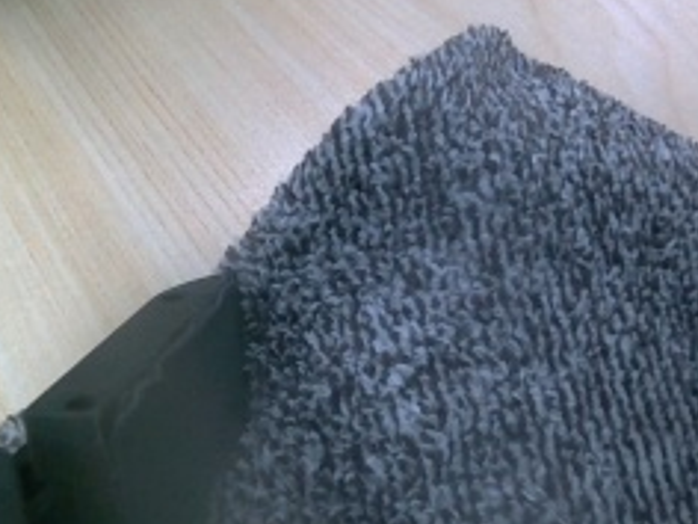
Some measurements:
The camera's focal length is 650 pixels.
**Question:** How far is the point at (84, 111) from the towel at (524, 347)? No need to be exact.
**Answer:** About 11 cm apart.

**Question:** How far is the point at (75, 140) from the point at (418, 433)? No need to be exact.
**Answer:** About 10 cm apart.

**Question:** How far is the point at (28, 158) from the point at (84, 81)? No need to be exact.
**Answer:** About 2 cm apart.

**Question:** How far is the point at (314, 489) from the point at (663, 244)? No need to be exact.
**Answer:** About 5 cm apart.

